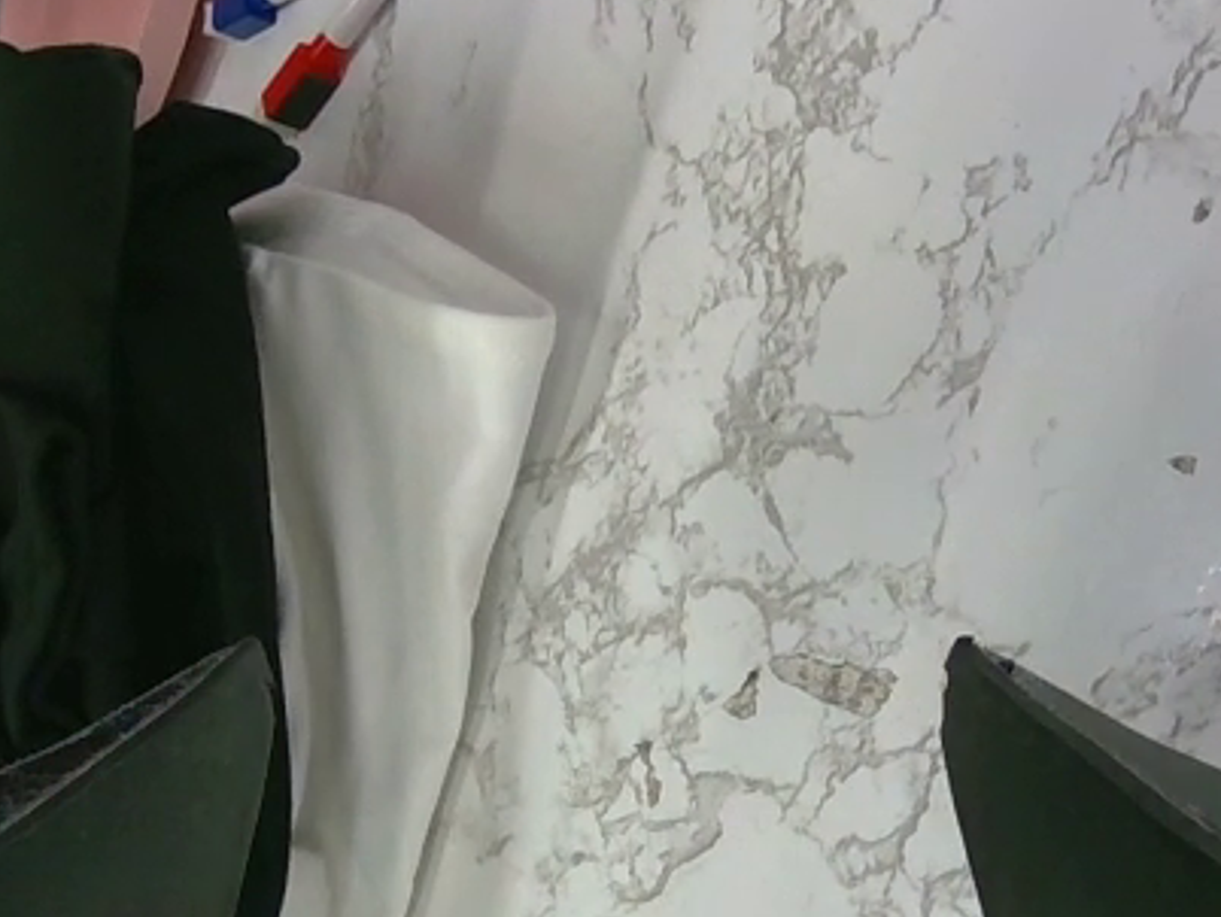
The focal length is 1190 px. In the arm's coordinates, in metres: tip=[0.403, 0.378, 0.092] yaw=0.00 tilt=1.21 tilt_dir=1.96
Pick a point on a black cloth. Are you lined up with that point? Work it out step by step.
Black cloth: pixel (13, 390)
Where the gripper would land if lowered vertically: (922, 688)
Gap right in the image ~ -0.126 m
Gap up in the image ~ 0.058 m
Image right, in the arm's axes = (cos(yaw), sin(yaw)) = (cos(0.00), sin(0.00)) = (1.000, 0.000)
Image up, in the arm's axes = (-sin(yaw), cos(yaw)) = (0.000, 1.000)
Move = gap right * image right + gap up * image up = -0.126 * (1.000, 0.000) + 0.058 * (0.000, 1.000) = (-0.126, 0.058) m
Target = tip + move = (0.403, 0.378) + (-0.126, 0.058) = (0.277, 0.436) m
Length of the move = sqrt((-0.126)**2 + 0.058**2) = 0.139 m
Lined up (within 0.02 m)? 0.139 >= 0.02, so no
